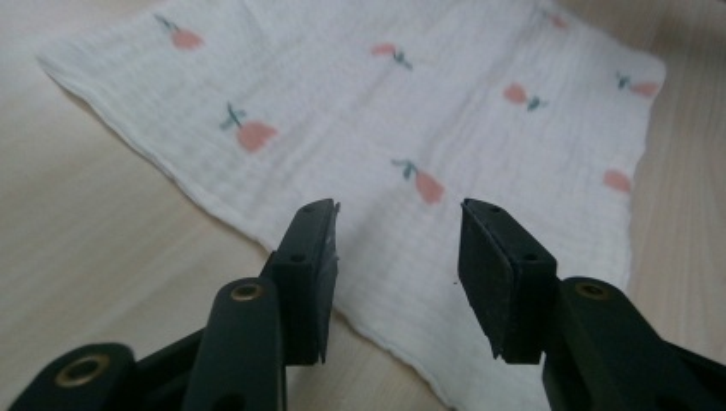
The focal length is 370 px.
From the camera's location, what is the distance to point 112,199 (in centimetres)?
15.0

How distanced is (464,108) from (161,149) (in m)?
0.164

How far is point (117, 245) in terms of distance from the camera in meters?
0.141

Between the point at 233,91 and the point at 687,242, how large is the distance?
0.253 m

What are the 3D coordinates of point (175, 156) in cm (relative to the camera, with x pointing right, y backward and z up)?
(-8.5, -16.7, 2.2)

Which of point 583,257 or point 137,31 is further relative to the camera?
point 137,31

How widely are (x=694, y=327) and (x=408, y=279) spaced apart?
13.5cm

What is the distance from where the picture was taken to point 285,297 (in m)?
0.075

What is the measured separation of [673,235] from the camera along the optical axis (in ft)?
0.647

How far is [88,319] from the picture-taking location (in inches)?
4.98

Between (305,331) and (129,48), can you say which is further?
(129,48)

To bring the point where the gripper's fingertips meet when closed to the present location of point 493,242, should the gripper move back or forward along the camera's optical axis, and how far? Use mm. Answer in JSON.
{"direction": "back", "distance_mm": 33}

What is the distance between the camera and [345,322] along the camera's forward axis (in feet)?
0.464

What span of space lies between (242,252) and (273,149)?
55 mm

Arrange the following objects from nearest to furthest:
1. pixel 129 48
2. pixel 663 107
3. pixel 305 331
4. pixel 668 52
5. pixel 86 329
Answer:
pixel 305 331 → pixel 86 329 → pixel 129 48 → pixel 663 107 → pixel 668 52

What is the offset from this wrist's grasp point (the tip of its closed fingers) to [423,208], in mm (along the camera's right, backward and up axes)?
(19, -63, 6)

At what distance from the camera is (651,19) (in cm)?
33.7

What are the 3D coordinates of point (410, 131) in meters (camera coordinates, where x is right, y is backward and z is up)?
(0.025, -0.202, 0.041)

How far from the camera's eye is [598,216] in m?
0.194

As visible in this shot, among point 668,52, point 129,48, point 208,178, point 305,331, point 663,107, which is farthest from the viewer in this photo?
point 668,52

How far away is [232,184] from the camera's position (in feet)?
0.540

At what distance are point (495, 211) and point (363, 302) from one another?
7.2 cm

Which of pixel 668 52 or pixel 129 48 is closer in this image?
pixel 129 48

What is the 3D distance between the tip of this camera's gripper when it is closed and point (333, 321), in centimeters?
5.0

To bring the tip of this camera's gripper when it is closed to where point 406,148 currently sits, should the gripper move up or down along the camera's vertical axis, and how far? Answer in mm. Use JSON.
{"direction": "up", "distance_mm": 38}

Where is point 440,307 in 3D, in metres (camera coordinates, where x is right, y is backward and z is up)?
(0.032, -0.152, -0.041)
